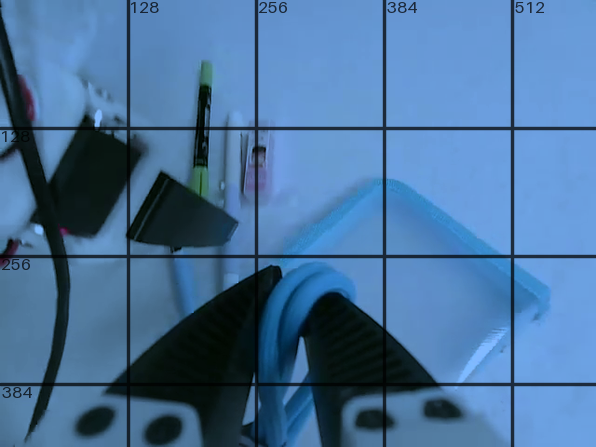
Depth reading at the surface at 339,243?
30.6 cm

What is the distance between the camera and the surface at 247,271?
30.8 cm

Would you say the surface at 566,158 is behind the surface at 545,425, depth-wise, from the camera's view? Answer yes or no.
yes

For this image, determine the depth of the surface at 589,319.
25.7 cm

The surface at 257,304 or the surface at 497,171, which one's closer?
the surface at 257,304

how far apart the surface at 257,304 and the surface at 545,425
21.5 cm

